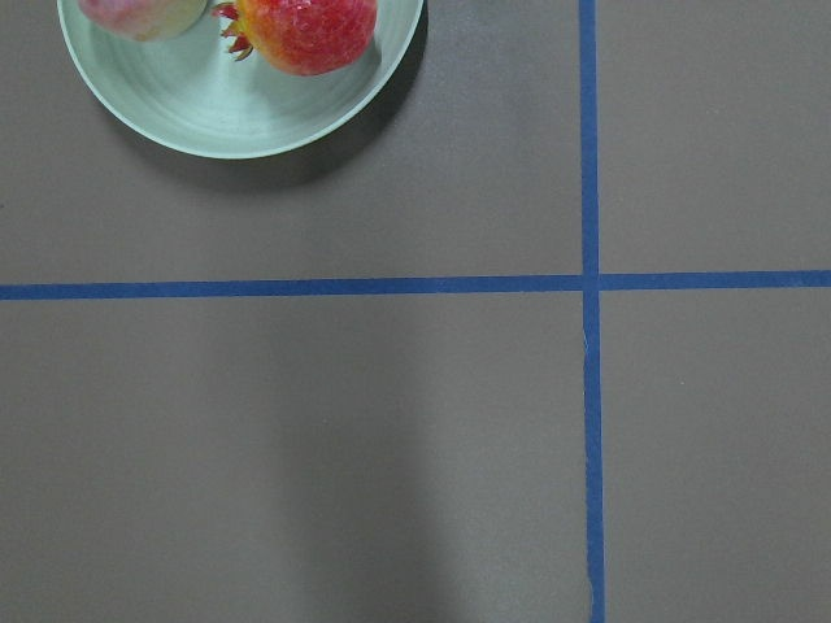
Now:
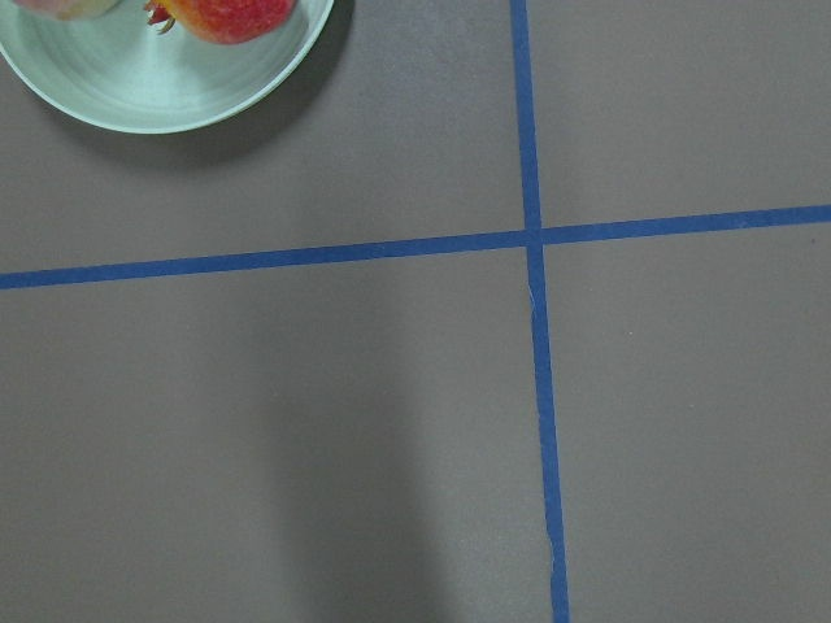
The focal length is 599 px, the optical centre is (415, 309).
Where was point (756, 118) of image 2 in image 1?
[816, 179]
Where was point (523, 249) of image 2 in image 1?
[580, 294]
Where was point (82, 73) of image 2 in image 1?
[152, 92]
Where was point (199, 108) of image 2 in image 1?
[267, 135]
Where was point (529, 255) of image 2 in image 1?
[585, 299]
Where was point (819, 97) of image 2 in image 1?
out of view
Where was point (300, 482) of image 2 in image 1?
[343, 511]
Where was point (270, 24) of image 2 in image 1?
[349, 59]
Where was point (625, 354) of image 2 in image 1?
[675, 404]
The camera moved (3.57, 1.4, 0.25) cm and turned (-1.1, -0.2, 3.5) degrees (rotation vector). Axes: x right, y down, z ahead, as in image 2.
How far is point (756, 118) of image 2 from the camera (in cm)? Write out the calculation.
Same point in image 1: (816, 179)
Lens distortion: small
Without the rotation = (816, 179) rotated by (1.1, 0.2, -3.5) degrees = (812, 142)
Shift in x = 812 - 756 = 56 px
Pixels from centre = 812 - 415 = 397 px
Depth = (focal length * move right - pixels from centre * move ahead) / shift = (599 * 3.57 - 397 * 0.25) / 56 = (2138.43 - 99.25) / 56 = 2039.18 / 56 = 36.4 cm
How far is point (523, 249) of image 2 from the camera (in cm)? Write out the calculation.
Same point in image 1: (580, 294)
Lens distortion: small
Without the rotation = (580, 294) rotated by (1.1, 0.2, -3.5) degrees = (581, 272)
Shift in x = 581 - 523 = 58 px
Pixels from centre = 581 - 415 = 166 px
Depth = (focal length * move right - pixels from centre * move ahead) / shift = (599 * 3.57 - 166 * 0.25) / 58 = (2138.43 - 41.5) / 58 = 2096.93 / 58 = 36.2 cm
